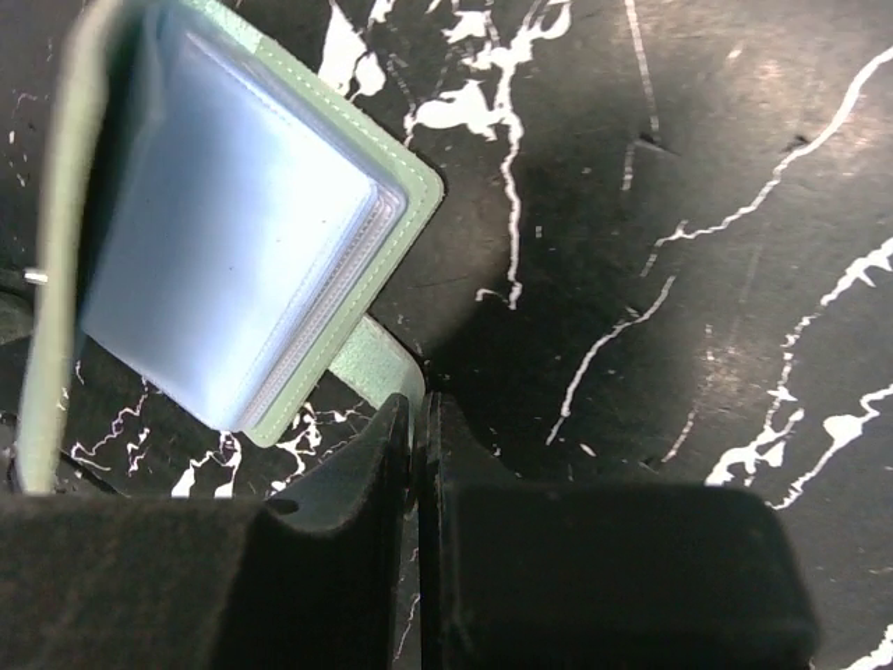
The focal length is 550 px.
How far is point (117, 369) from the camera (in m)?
0.190
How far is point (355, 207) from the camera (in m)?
0.129
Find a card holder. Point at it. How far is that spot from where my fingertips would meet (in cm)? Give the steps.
Where the fingertips would meet: pixel (417, 402), depth ≈ 14.9 cm
Card holder: pixel (230, 212), depth ≈ 13.8 cm
Forward = object depth - fingertip depth = 13.8 - 14.9 = -1.1 cm
Right of the fingertips ≈ -4.7 cm
Down from the fingertips ≈ -4.9 cm
Distance = sqrt(forward^2 + right^2 + down^2) = sqrt((-1.1)^2 + (-4.7)^2 + (-4.9)^2) = 6.9 cm
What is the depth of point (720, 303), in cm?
12.1
